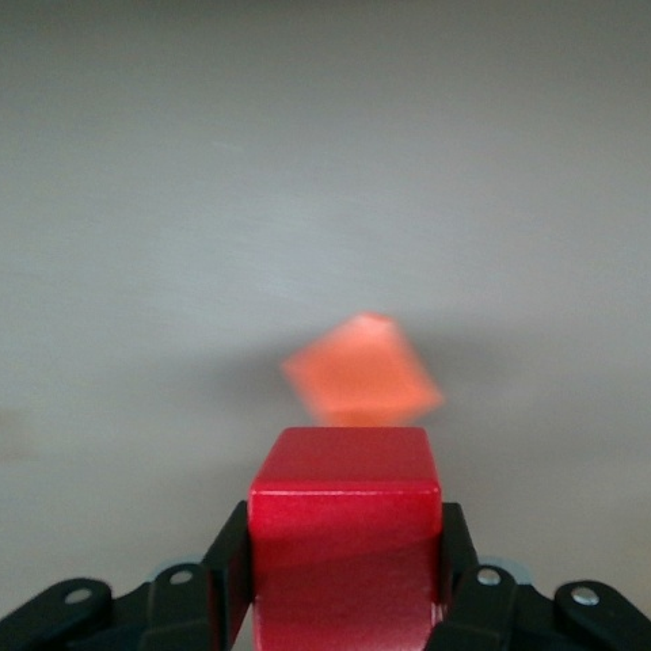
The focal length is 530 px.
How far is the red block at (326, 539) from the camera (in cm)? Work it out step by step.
Real span ≈ 5.0 cm
Edge pixels: (250, 539), (438, 539)
Span in pixels = 438 - 250 = 188 px
Depth = focal length * real span / span in pixels = 530 * 5.0 / 188 = 14.1 cm
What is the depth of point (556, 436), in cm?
31.2
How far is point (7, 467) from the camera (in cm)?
28.5
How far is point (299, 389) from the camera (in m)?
0.297
